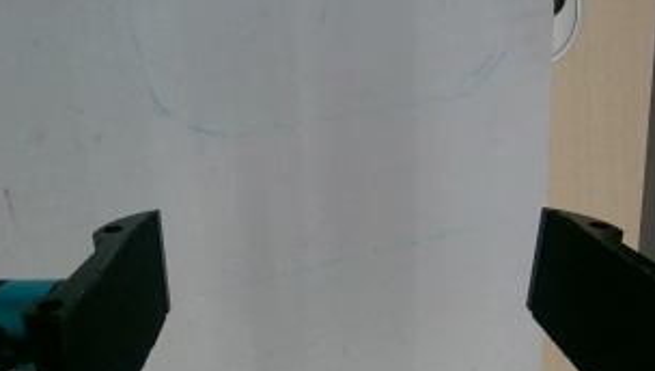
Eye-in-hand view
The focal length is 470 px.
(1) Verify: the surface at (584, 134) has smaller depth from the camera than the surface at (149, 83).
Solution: Nope
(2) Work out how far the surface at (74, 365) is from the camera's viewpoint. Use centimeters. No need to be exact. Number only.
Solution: 6
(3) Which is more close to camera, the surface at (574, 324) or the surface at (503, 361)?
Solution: surface at (574, 324)
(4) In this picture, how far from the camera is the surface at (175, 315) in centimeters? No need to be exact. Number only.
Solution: 22
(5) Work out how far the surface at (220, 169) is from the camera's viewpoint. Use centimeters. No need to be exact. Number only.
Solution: 21
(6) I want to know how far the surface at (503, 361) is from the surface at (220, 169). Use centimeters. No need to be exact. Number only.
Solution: 21
